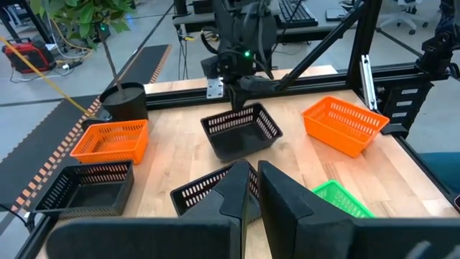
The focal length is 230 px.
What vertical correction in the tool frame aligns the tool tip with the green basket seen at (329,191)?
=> 17.5 cm down
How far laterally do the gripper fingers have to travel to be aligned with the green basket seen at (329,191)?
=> 15.6 cm to the right
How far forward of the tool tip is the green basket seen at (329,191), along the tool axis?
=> 24.2 cm
